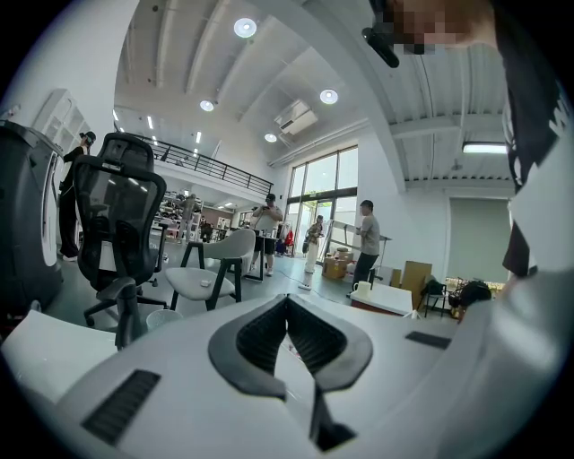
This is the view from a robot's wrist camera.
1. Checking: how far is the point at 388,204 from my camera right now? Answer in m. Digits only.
2.94
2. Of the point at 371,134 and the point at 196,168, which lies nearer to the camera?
point at 371,134
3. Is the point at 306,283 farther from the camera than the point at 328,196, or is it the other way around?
point at 328,196
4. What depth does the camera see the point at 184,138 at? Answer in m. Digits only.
3.98
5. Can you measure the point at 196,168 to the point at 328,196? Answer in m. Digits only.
5.10
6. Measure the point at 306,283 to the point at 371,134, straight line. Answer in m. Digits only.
4.74
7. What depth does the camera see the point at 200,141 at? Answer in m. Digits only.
4.32
